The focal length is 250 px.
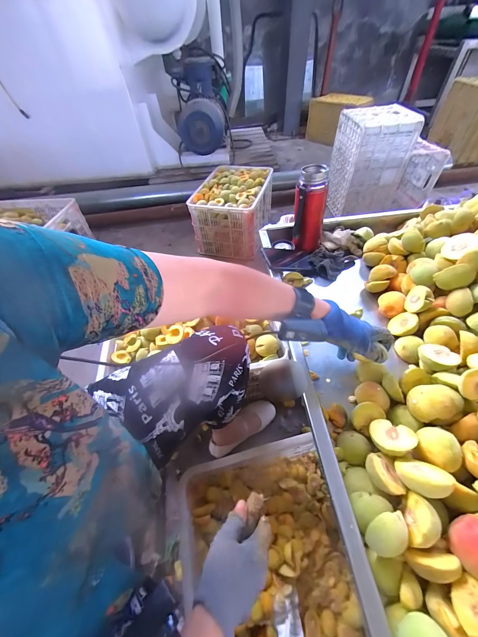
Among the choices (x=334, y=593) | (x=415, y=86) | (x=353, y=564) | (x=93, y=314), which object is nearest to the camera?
(x=93, y=314)

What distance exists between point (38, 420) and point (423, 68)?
2.947 m

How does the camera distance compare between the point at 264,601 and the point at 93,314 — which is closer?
the point at 93,314

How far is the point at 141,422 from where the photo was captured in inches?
16.47

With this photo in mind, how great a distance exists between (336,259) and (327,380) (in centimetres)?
35.1

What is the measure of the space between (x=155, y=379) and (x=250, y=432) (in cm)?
43.4

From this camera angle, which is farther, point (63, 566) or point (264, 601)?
point (264, 601)

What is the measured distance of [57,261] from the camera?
180 mm

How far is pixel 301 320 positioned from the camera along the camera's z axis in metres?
0.372

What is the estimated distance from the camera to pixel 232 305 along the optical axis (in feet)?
1.181

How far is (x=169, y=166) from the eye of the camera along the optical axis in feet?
6.447

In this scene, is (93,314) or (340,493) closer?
(93,314)

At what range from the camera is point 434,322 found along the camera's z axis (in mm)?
483

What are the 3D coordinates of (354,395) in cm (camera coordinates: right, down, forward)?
(21.2, 14.1, 45.4)

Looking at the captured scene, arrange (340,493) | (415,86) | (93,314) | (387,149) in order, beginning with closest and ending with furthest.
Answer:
(93,314)
(340,493)
(387,149)
(415,86)

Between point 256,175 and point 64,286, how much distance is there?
1.332 m

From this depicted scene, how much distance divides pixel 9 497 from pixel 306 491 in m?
0.579

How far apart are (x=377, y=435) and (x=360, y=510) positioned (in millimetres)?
102

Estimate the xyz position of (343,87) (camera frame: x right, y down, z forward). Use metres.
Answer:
(0.859, -1.907, 2.044)

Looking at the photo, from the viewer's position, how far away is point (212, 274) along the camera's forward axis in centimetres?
32.6

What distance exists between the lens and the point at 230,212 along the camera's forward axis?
1164 millimetres

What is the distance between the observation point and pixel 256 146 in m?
2.039

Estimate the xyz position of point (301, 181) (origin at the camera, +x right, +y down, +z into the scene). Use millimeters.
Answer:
(145, -319, 574)
